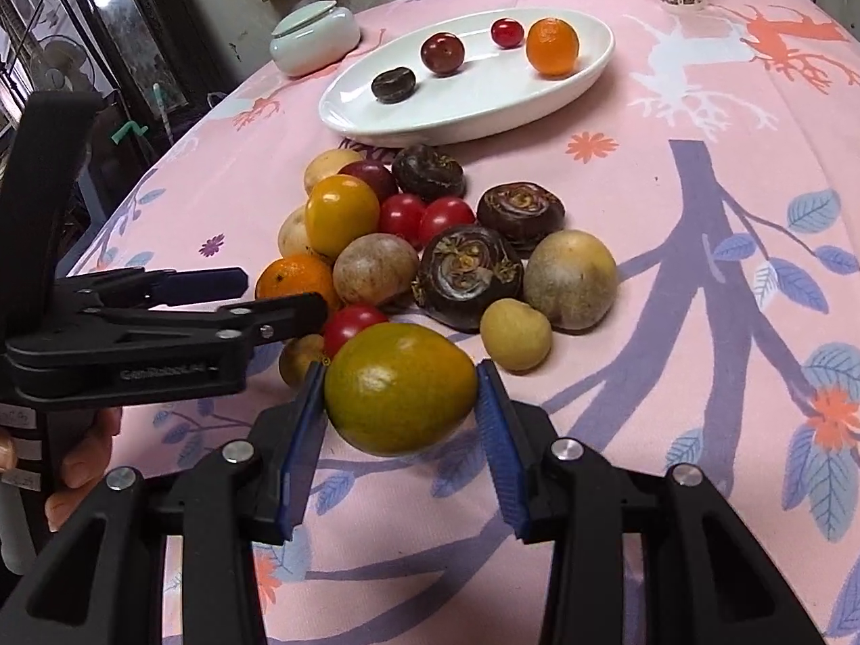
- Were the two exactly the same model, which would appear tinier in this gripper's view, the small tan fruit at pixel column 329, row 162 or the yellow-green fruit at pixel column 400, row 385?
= the small tan fruit
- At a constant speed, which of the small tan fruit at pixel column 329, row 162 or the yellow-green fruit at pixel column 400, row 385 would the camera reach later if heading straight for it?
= the small tan fruit
